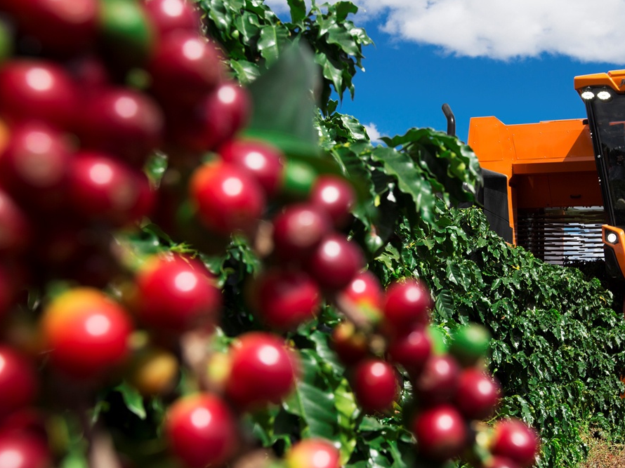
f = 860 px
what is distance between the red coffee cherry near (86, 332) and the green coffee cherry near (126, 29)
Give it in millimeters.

Estimated: 52mm.

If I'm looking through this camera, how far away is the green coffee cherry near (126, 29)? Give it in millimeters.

The camera is 146mm from the green coffee cherry near (126, 29).

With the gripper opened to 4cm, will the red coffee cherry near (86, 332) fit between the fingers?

yes

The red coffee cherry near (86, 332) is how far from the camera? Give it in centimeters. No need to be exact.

Close to 14cm.

